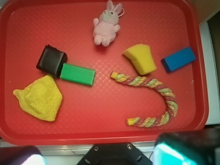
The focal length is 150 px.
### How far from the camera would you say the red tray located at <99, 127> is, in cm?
27.7 centimeters

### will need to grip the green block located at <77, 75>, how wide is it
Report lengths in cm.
3.0 centimeters

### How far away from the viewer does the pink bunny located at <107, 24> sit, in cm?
26.1 centimeters

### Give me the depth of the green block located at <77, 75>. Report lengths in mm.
269 millimeters

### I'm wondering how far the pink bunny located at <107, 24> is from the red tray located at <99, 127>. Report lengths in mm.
186 millimeters

